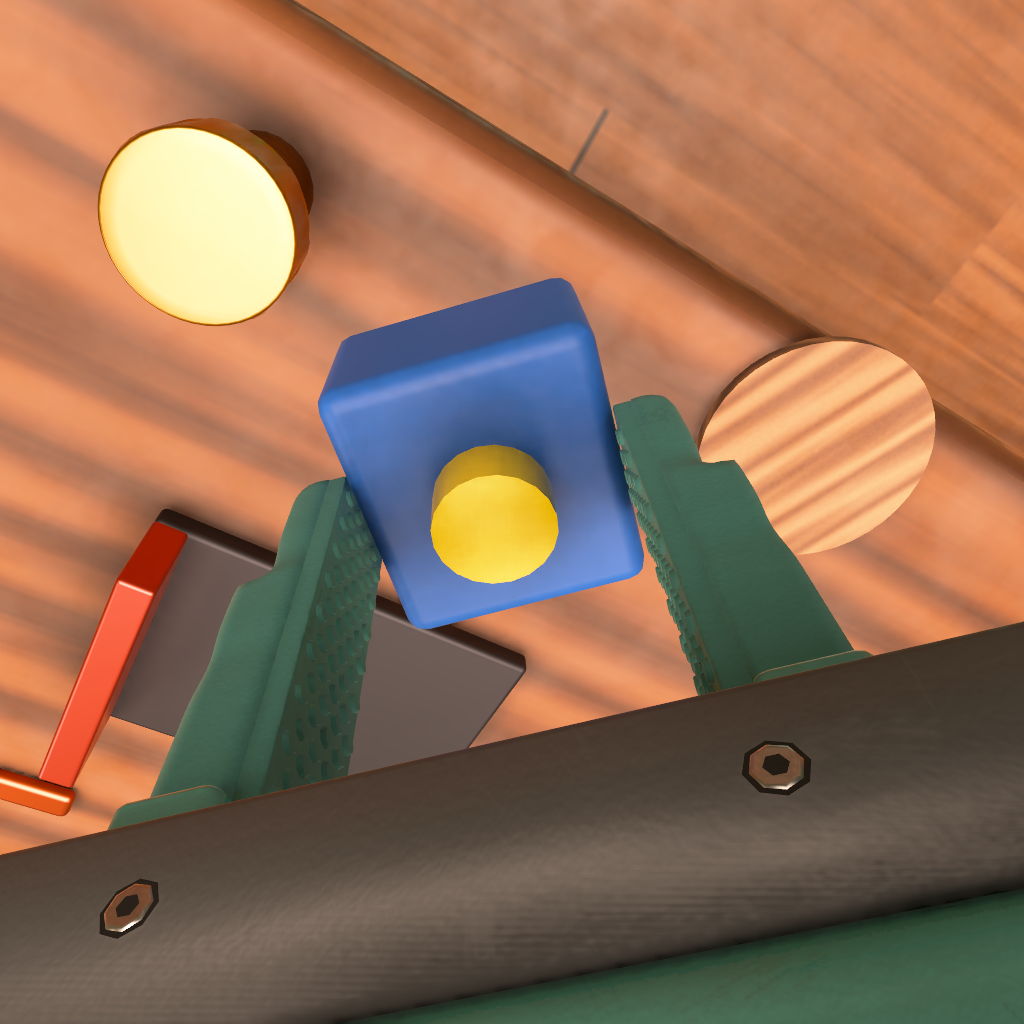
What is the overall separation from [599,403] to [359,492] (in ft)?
0.151

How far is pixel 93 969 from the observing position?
2.31 inches

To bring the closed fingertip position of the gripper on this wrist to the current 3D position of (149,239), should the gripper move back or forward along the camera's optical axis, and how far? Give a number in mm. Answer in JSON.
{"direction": "forward", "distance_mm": 63}

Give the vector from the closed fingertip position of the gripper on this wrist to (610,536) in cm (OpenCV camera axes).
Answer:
(2.3, 1.0, 0.1)

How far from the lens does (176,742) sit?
0.098 m

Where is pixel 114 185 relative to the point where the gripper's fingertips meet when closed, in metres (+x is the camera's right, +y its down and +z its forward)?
(-0.099, -0.080, 0.056)

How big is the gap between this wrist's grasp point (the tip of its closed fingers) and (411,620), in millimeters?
33

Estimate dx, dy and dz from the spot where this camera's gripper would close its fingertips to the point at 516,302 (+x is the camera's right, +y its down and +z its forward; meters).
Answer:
(0.005, -0.034, -0.001)

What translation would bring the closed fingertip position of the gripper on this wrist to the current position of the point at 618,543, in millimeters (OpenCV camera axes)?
(24, 11, 2)

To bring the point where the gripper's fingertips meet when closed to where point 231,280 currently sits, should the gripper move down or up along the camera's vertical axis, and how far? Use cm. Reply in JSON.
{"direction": "up", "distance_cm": 5.9}

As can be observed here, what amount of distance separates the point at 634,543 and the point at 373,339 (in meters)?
0.064

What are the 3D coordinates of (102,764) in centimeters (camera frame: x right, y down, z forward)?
(-21.4, 13.2, 42.0)

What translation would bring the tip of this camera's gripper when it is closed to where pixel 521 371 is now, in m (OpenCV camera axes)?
(0.005, -0.019, -0.017)

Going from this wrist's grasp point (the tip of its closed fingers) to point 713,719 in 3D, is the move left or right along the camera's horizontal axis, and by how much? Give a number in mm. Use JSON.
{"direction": "right", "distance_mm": 20}

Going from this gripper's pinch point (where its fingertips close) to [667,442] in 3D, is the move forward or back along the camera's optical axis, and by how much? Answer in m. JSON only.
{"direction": "back", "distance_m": 0.026}

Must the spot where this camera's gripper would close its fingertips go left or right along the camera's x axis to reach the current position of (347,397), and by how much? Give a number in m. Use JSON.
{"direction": "left", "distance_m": 0.024}

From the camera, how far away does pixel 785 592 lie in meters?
0.091

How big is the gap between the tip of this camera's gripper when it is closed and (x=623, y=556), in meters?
0.029

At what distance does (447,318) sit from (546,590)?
0.185 feet

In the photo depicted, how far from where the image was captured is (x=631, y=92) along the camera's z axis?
950 mm
